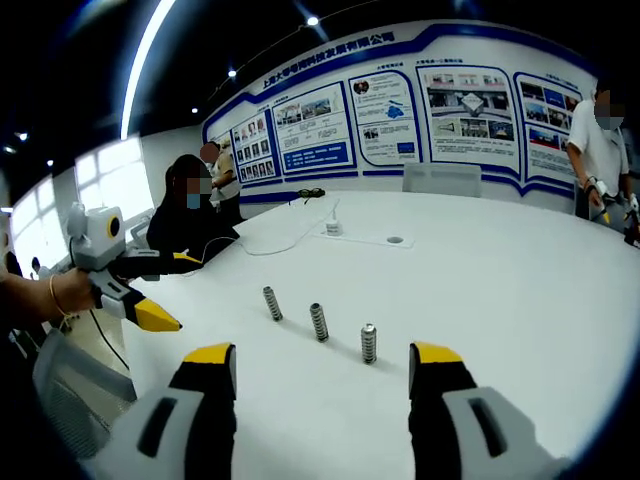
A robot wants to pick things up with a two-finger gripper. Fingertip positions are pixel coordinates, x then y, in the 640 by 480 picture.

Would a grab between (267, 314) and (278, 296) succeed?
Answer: Yes

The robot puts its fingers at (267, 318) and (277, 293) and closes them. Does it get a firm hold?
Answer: Yes

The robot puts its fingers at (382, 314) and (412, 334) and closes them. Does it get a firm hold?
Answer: No

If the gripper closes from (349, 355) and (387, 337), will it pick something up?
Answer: Yes

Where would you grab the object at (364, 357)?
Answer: [[348, 338], [392, 353]]

